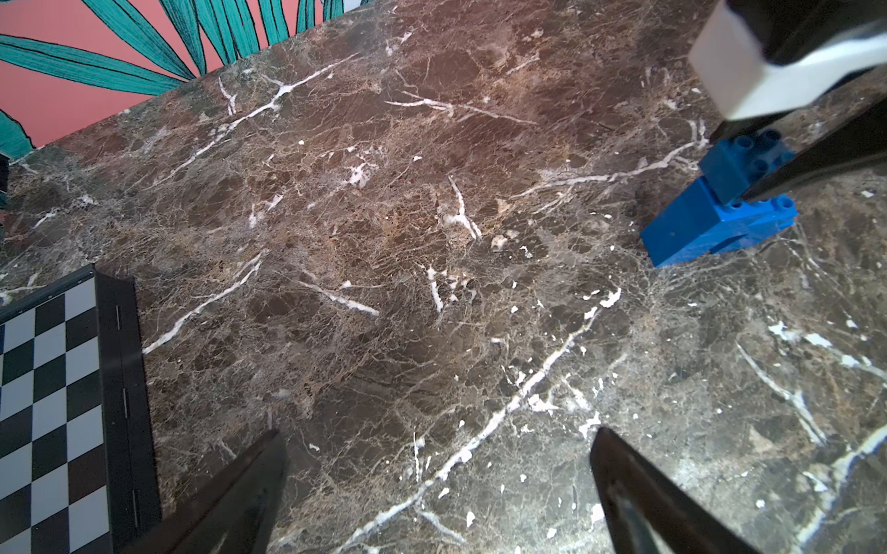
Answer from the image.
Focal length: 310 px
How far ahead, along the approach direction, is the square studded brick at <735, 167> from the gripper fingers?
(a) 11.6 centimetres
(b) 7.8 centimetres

a

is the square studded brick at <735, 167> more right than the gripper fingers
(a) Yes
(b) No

a

